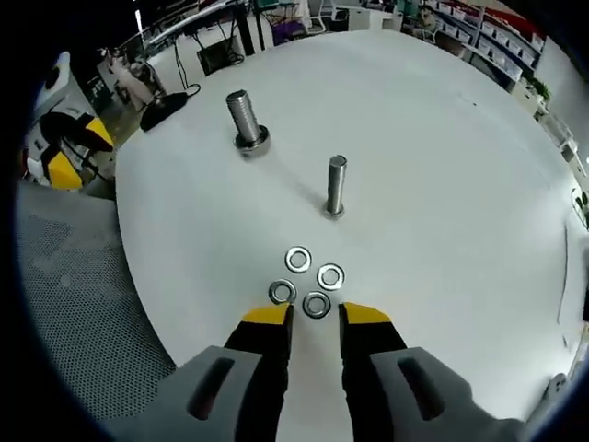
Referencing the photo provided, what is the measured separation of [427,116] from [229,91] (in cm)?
31.2

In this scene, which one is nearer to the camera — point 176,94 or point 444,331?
point 444,331

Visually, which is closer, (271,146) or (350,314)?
(350,314)

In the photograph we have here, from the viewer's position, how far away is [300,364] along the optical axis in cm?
10.8

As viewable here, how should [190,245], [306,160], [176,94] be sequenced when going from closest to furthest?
[190,245] → [306,160] → [176,94]

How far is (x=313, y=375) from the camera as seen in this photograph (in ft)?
0.34

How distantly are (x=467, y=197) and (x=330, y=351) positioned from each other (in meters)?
0.19

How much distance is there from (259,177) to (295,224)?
5.9 cm

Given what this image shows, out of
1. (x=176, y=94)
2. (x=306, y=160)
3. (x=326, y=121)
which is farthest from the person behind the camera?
(x=176, y=94)

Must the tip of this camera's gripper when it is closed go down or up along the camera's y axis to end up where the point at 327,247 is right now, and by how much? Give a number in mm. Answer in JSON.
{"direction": "up", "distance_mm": 35}

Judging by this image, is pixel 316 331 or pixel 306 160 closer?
pixel 316 331

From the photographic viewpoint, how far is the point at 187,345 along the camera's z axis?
0.371 ft

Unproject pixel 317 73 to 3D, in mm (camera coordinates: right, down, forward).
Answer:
(18, -249, 261)

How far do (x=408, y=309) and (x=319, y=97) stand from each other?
26.1 centimetres

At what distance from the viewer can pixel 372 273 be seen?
132 millimetres

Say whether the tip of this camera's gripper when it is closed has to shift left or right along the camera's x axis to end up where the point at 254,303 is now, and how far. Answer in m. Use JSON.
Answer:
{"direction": "left", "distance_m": 0.050}

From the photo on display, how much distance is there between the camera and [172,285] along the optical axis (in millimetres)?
135

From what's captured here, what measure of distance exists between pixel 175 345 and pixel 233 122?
0.839 feet

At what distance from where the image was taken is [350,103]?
21.5 centimetres

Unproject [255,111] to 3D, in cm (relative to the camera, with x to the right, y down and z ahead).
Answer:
(-6.8, -14.1, 21.9)

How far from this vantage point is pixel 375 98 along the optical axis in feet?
0.72

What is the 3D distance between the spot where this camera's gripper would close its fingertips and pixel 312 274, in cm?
1.9

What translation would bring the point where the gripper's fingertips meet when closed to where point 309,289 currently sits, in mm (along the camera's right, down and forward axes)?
(-10, -6, 3)

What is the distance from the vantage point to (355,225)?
14.8 centimetres

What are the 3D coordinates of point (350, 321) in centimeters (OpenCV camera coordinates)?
(2.1, 5.0, 8.4)

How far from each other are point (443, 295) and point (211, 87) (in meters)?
0.46

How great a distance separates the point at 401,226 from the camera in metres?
0.14
